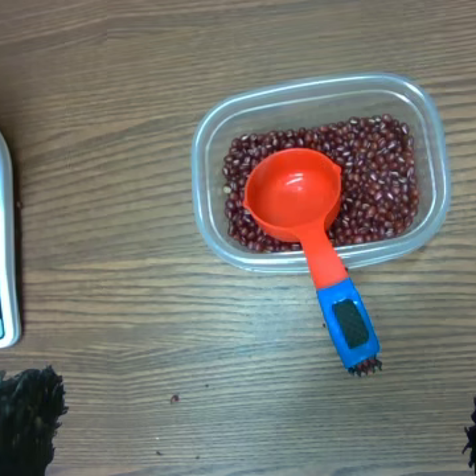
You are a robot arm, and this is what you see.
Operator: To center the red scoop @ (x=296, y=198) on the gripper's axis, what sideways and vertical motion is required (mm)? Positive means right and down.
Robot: 15, 31
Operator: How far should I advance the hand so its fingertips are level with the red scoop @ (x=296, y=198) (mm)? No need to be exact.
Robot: 214
